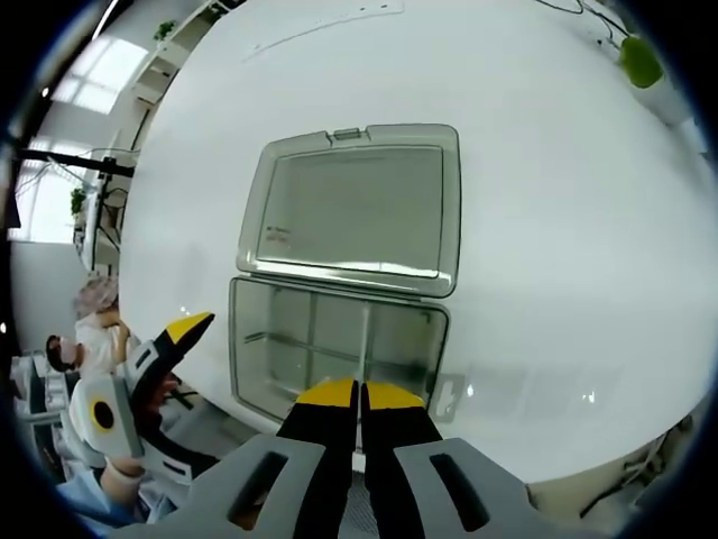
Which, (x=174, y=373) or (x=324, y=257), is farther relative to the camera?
(x=174, y=373)

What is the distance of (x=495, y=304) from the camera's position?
152 mm

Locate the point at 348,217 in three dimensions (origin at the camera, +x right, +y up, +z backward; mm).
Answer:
(-8, 39, -160)

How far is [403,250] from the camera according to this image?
147mm

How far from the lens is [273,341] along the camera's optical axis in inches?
8.28

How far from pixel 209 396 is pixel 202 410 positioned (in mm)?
28

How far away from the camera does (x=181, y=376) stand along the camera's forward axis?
11.04 inches

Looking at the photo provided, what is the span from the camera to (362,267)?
153 mm

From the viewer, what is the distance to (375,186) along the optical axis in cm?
15.5

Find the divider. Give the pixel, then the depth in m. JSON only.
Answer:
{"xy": [365, 335], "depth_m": 0.182}

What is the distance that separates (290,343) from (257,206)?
12.4 centimetres

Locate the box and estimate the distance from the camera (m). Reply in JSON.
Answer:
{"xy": [338, 336], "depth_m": 0.189}

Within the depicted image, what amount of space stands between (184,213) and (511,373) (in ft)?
1.394

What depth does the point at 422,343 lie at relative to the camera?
167 millimetres

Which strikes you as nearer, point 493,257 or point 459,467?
point 459,467

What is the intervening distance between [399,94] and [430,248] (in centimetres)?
15.4

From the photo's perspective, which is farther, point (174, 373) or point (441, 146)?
point (174, 373)

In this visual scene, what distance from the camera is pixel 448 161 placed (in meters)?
0.135

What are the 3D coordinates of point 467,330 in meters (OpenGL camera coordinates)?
(0.079, -0.041, -0.159)
